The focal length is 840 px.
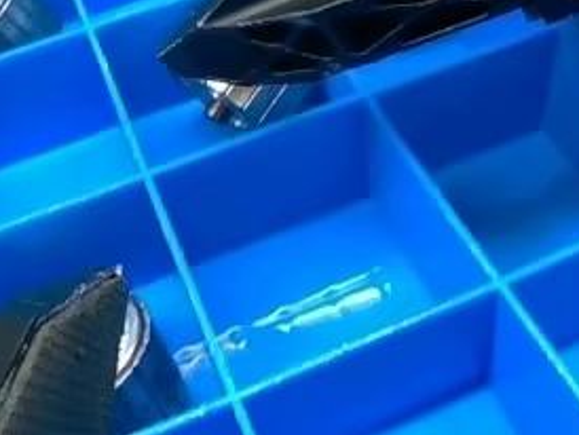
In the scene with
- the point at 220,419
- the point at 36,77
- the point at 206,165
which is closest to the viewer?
the point at 220,419

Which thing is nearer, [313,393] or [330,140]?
[313,393]

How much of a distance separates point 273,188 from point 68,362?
4.36 inches

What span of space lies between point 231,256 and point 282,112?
0.041 meters

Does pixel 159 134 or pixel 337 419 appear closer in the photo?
pixel 337 419

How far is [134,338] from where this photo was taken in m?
0.168

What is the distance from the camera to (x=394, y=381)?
160 millimetres

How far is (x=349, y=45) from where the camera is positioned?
15.6 centimetres

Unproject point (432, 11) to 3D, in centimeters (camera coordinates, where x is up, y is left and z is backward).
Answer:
(3.7, -2.6, -14.9)

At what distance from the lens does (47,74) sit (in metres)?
0.215

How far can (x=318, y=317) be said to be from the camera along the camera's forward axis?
19.0 centimetres

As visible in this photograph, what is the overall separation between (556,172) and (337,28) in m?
0.082

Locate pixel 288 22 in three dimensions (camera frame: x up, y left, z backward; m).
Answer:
(0.036, 0.000, -0.152)

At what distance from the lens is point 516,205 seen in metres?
0.201

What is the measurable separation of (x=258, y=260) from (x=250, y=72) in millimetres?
51

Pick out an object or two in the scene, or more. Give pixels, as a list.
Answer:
- roller (244,100)

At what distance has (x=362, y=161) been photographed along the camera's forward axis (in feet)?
0.648

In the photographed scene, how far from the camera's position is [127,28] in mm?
215
